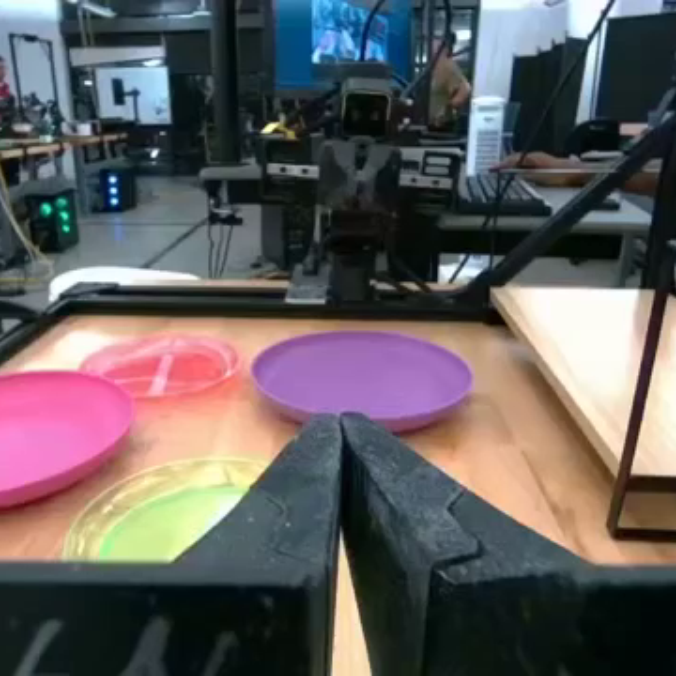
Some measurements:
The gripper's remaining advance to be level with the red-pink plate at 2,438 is 12.8 inches.
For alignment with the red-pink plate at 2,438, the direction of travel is left.
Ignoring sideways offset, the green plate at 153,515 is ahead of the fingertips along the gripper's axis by 9.1 inches.
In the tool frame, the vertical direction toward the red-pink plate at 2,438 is down.
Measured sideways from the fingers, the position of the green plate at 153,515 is 3.8 inches to the left.
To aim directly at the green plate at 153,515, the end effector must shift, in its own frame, down.
